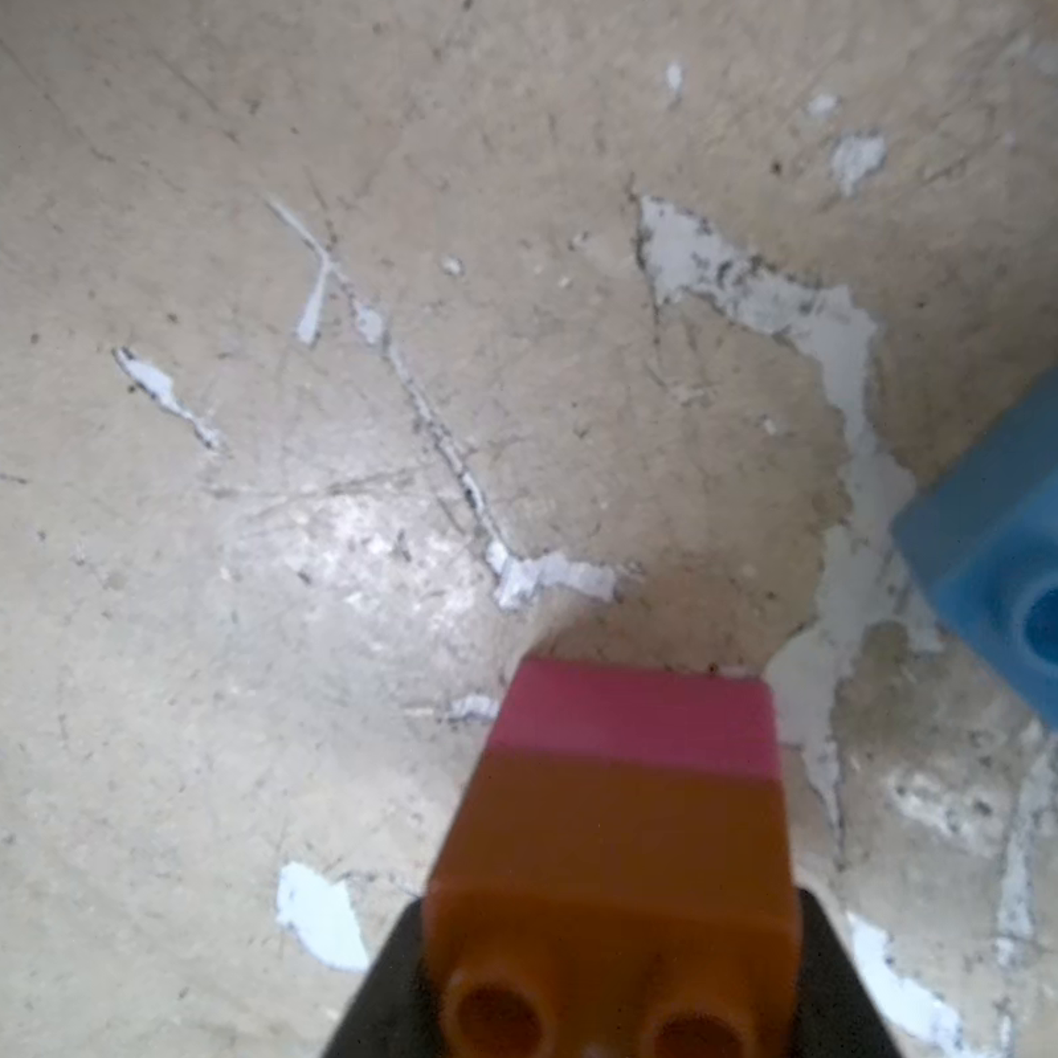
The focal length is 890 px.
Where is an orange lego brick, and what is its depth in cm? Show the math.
Position in the image: (613, 918)
Edges: (425, 939), (799, 957)
Size in the image = √((799 - 425)² + (957 - 939)²) = 374 px
True size ≈ 3.1 cm
Depth = focal length · true size / size in the image = 890 · 3.1 / 374 = 7.4 cm
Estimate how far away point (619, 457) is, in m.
0.105
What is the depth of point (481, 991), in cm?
7.6
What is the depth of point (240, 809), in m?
0.124
